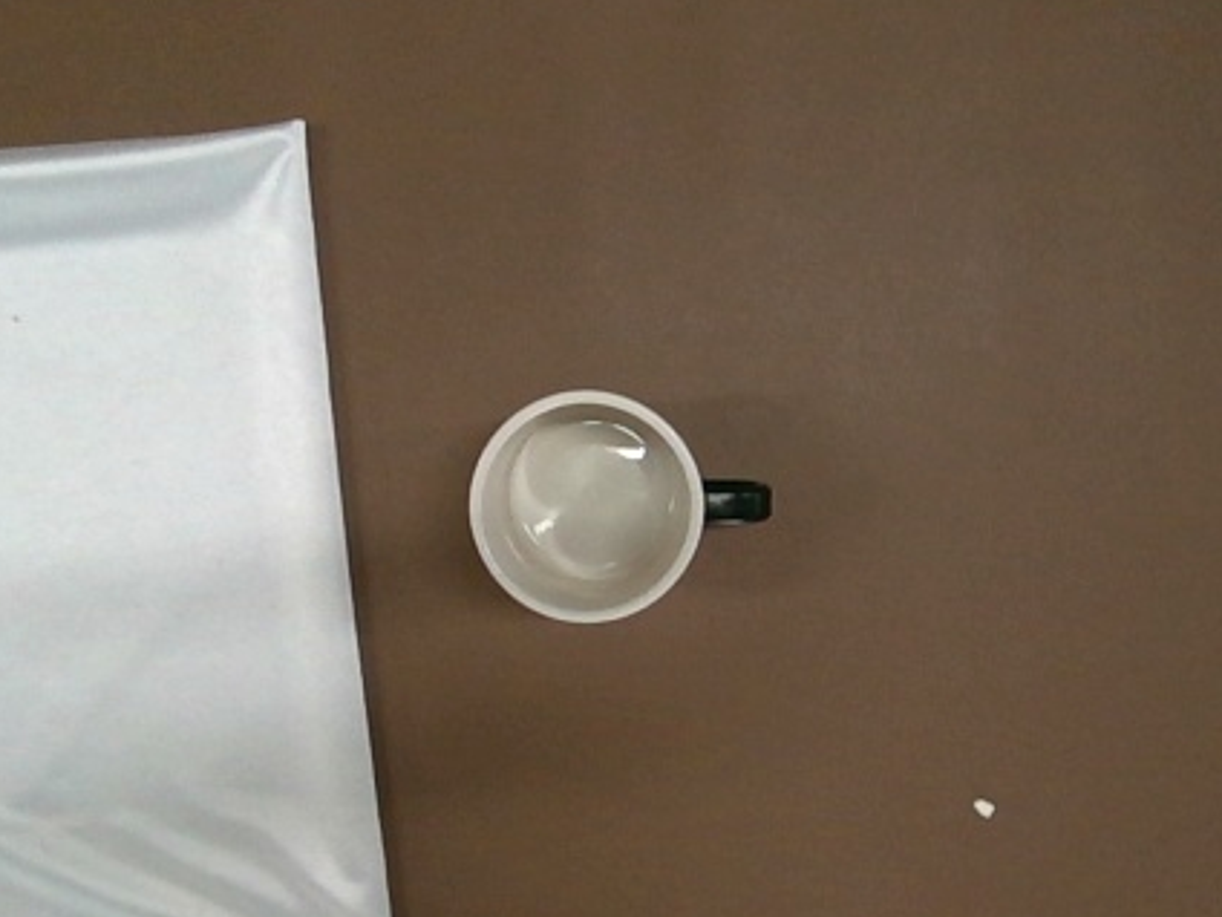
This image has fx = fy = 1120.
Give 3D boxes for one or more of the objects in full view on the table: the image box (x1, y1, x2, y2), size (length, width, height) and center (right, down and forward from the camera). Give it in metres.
white mug: [470, 389, 770, 623], [0.110, 0.098, 0.069], [-0.005, 0.016, 0.503] m

